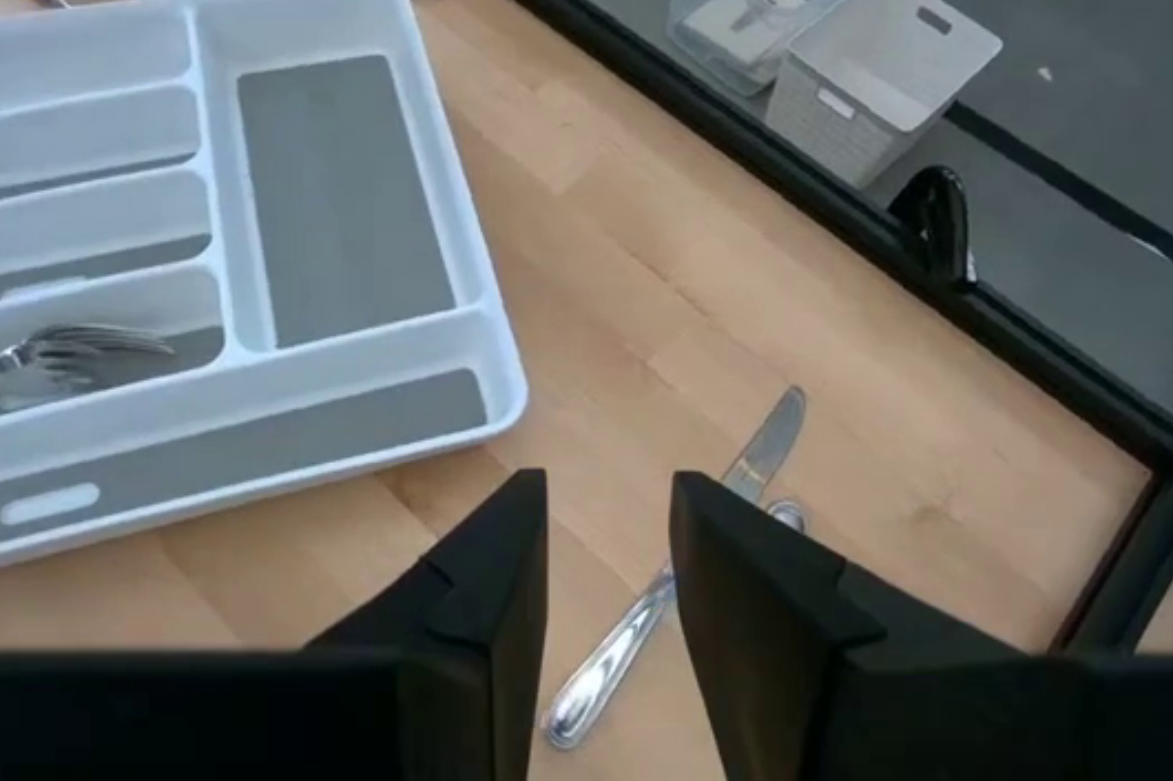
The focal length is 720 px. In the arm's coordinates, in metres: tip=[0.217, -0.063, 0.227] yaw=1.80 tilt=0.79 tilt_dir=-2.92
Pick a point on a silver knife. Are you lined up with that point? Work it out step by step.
Silver knife: at (578, 704)
Going straight down, the gripper lands at: (569, 646)
Error right in the image ≈ 0.004 m
Error up in the image ≈ -0.024 m
Image right, in the arm's axes = (cos(yaw), sin(yaw)) = (cos(1.80), sin(1.80)) = (-0.227, 0.974)
Image up, in the arm's axes = (-sin(yaw), cos(yaw)) = (-0.974, -0.227)
Move = error right · image right + error up · image up = 0.004 · (-0.227, 0.974) + (-0.024) · (-0.974, -0.227) = (0.022, 0.009) m
Target = tip + move = (0.217, -0.063) + (0.022, 0.009) = (0.239, -0.054) m
Length of the move = √(0.022² + 0.009²) = 0.024 m
Lined up (within 0.02 m)? 0.024 ≥ 0.02, so no
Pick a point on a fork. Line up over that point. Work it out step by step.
Fork: at (60, 350)
Going straight down, the gripper lands at: (569, 646)
Error right in the image ≈ -0.245 m
Error up in the image ≈ 0.130 m
Image right, in the arm's axes = (cos(yaw), sin(yaw)) = (cos(1.80), sin(1.80)) = (-0.227, 0.974)
Image up, in the arm's axes = (-sin(yaw), cos(yaw)) = (-0.974, -0.227)
Move = error right · image right + error up · image up = -0.245 · (-0.227, 0.974) + 0.130 · (-0.974, -0.227) = (-0.071, -0.268) m
Target = tip + move = (0.217, -0.063) + (-0.071, -0.268) = (0.146, -0.331) m
Length of the move = √((-0.071)² + (-0.268)²) = 0.277 m
Lined up to begin with (within 0.02 m)? 0.277 ≥ 0.02, so no
